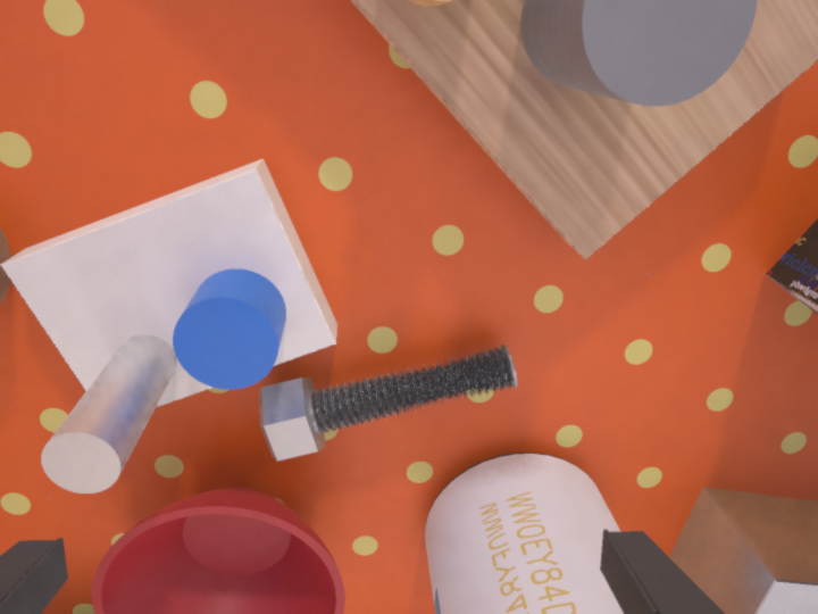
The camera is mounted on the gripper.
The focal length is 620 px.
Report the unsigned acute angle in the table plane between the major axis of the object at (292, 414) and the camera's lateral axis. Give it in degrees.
13
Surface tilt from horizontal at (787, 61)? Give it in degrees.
0
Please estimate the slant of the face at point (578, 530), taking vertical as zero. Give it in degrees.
0
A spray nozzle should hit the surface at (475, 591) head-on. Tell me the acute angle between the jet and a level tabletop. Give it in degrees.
0
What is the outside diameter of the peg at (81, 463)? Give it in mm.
18
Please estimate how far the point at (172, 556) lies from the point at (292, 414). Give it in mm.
90
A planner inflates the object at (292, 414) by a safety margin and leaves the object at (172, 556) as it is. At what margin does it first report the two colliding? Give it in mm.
16
